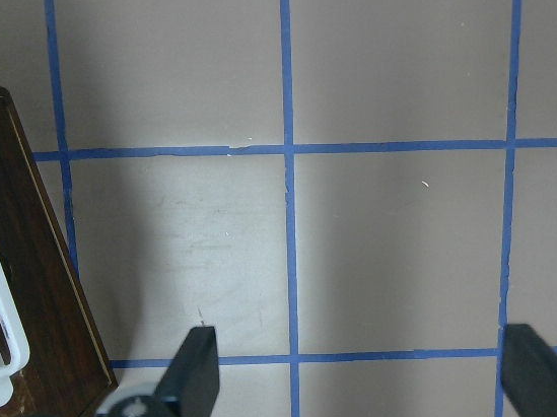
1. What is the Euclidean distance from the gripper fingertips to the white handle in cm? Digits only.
31.5
